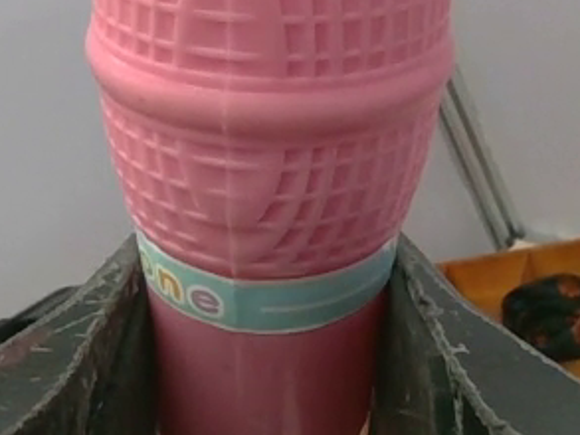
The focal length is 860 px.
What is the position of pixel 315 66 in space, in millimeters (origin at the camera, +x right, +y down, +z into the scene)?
(3, -16, 89)

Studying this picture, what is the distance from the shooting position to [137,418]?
114 millimetres

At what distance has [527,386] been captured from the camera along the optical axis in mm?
85

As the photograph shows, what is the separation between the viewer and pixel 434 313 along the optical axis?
0.106 m

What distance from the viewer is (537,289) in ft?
2.421

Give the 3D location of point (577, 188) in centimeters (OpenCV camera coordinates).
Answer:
(29.3, -3.0, 87.2)

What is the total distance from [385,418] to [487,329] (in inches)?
1.44

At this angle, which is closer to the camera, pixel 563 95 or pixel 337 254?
pixel 337 254

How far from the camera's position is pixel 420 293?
0.370ft

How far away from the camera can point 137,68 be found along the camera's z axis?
0.092 metres

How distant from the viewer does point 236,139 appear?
0.300 ft

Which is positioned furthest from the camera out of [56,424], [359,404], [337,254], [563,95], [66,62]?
[563,95]

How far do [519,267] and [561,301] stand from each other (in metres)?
0.107

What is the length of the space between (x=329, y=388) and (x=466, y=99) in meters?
0.843

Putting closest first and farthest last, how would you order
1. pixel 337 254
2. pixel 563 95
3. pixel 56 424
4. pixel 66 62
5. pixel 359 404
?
pixel 56 424
pixel 337 254
pixel 359 404
pixel 66 62
pixel 563 95

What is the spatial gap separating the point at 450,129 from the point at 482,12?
152mm

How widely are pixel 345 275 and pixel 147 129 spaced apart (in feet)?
0.103

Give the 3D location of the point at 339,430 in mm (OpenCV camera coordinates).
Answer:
(7, 30, 124)

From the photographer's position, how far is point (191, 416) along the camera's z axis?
12.1cm

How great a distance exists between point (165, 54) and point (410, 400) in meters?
0.051

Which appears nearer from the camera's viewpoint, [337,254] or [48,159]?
[337,254]

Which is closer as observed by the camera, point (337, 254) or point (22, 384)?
point (22, 384)

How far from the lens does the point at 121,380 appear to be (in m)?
0.102
